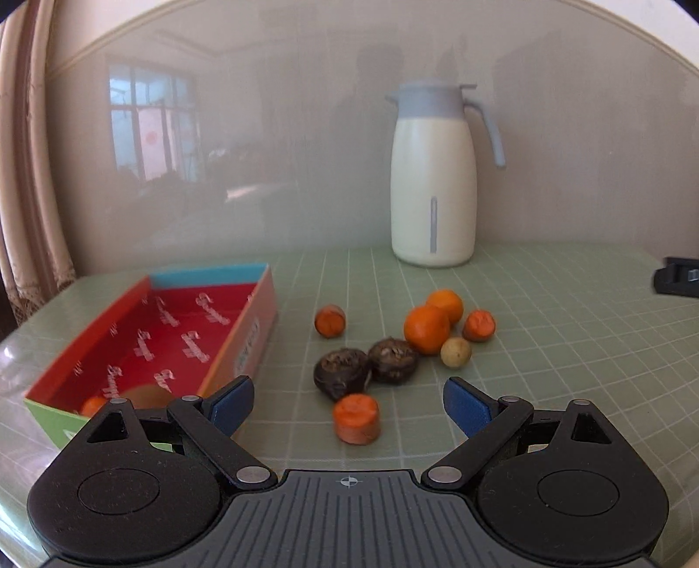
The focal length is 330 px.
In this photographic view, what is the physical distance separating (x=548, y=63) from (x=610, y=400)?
57.9 cm

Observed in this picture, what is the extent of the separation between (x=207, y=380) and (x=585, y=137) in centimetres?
71.3

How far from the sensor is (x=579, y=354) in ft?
0.837

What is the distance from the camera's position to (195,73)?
0.433 m

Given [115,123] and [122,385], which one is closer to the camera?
[122,385]

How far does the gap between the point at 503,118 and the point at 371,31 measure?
0.270 meters

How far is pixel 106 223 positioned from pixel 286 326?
54.2cm

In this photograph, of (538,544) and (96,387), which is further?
(96,387)

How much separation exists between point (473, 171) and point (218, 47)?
48.6 centimetres

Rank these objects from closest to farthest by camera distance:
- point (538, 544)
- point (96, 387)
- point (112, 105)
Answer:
point (538, 544), point (96, 387), point (112, 105)

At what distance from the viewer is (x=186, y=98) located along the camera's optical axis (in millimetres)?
455

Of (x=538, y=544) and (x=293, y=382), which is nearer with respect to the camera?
(x=538, y=544)

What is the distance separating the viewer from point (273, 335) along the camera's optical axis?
0.327 meters

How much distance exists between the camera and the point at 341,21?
39.5cm

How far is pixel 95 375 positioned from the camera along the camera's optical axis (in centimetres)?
24.0

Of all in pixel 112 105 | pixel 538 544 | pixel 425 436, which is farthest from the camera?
pixel 112 105

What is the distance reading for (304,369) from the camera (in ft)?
0.908

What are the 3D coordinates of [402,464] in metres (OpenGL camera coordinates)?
(0.033, -0.101, -0.185)

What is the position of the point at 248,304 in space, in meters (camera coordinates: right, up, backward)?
(-0.084, -0.002, -0.265)

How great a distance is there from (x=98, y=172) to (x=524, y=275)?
821 millimetres

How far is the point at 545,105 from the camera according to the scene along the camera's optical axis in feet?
1.433

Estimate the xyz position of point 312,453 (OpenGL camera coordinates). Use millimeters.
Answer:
(-24, -99, -197)

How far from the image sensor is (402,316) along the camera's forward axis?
0.347m
